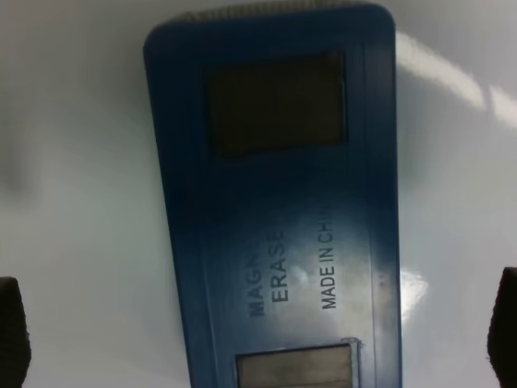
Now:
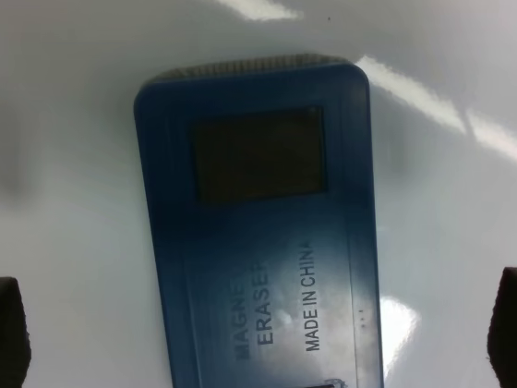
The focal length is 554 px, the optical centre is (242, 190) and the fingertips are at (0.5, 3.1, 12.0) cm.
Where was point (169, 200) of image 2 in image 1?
[181, 154]
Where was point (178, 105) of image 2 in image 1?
[190, 48]
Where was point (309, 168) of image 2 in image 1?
[329, 118]
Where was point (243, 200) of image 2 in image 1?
[258, 152]
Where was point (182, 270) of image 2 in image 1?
[195, 226]
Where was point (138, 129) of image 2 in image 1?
[149, 78]
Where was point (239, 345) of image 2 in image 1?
[253, 301]
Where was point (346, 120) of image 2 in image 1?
[369, 65]
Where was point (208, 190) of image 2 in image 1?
[222, 143]
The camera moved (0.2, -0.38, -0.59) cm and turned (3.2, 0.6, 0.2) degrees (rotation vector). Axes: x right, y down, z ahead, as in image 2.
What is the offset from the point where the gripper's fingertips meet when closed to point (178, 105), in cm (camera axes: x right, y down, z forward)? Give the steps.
Match in image 1: (190, 48)
Lens distortion: small
Without the rotation = (190, 48) rotated by (-3.2, -0.6, -0.2) degrees = (184, 81)
Parallax in y = 81 - 105 = -24 px
Pixels from centre = 81 - 190 = -109 px
Depth = (focal length × move down - pixels from centre × move ahead) / parallax = (554 × (-0.38) - (-109) × (-0.59)) / (-24) = (-210.52 - 64.31) / (-24) = -274.83 / (-24) = 11.5 cm
Right of the camera = (x - centre x) × depth / focal length = (178 - 242) × 11.5 / 554 = -1.3 cm
Down from the camera = (y - centre y) × depth / focal length = (105 - 190) × 11.5 / 554 = -1.8 cm
Offset = (right, down, depth) - fingertips = (-1.3, -1.8, 11.5) - (0.5, 3.1, 12.0) = (-1.8, -4.9, -0.5) cm
Would closing now pinch that exact spot? no
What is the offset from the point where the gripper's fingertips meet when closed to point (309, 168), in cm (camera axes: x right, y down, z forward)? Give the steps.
Match in image 1: (329, 118)
Lens distortion: small
Without the rotation = (329, 118) rotated by (-3.2, -0.6, -0.2) degrees = (322, 149)
Parallax in y = 149 - 168 = -19 px
Pixels from centre = 149 - 190 = -41 px
Depth = (focal length × move down - pixels from centre × move ahead) / parallax = (554 × (-0.38) - (-41) × (-0.59)) / (-19) = (-210.52 - 24.19) / (-19) = -234.71 / (-19) = 12.4 cm
Right of the camera = (x - centre x) × depth / focal length = (309 - 242) × 12.4 / 554 = 1.5 cm
Down from the camera = (y - centre y) × depth / focal length = (168 - 190) × 12.4 / 554 = -0.5 cm
Offset = (right, down, depth) - fingertips = (1.5, -0.5, 12.4) - (0.5, 3.1, 12.0) = (1.0, -3.6, 0.4) cm
Would closing now pinch that exact spot? no
